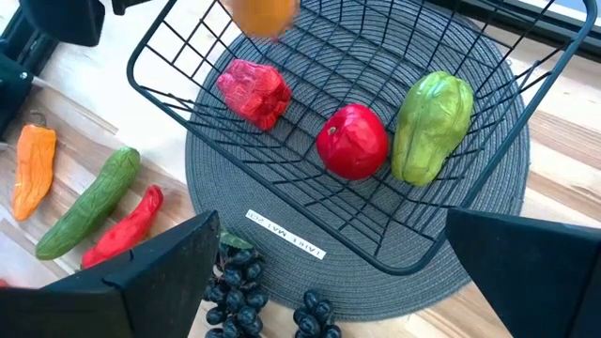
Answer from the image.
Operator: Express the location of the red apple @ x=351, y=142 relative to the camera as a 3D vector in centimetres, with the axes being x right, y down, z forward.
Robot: (3.9, -2.4, 26.7)
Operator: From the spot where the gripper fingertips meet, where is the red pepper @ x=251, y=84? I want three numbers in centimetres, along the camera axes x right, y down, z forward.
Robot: (-6.7, -10.4, 19.6)
